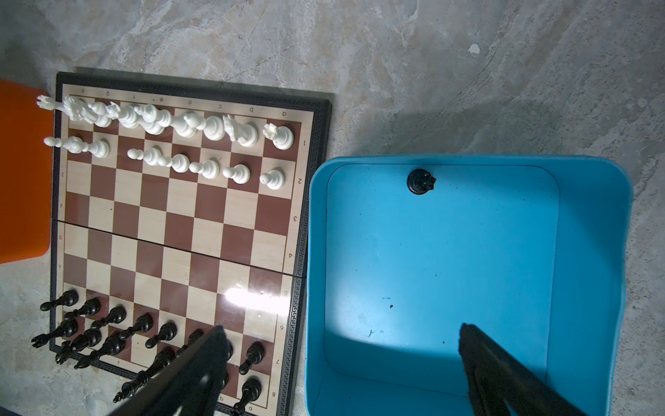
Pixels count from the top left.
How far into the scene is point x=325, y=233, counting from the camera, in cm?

20.9 cm

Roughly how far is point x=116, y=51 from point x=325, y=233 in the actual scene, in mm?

283 mm

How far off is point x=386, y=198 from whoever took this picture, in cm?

20.2 cm

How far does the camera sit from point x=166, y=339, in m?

0.225 m

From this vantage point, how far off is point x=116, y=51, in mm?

244 mm

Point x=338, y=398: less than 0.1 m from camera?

no

